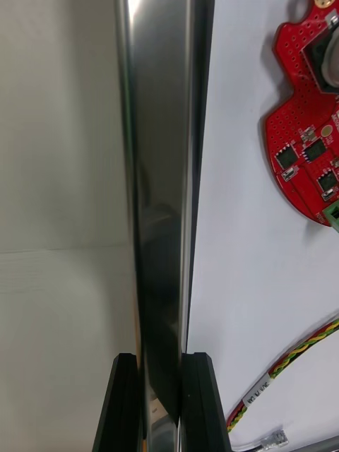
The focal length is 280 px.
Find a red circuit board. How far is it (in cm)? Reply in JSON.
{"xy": [303, 155], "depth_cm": 10.2}
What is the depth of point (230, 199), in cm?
10.7
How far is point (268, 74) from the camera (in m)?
0.088
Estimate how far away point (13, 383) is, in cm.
13.2
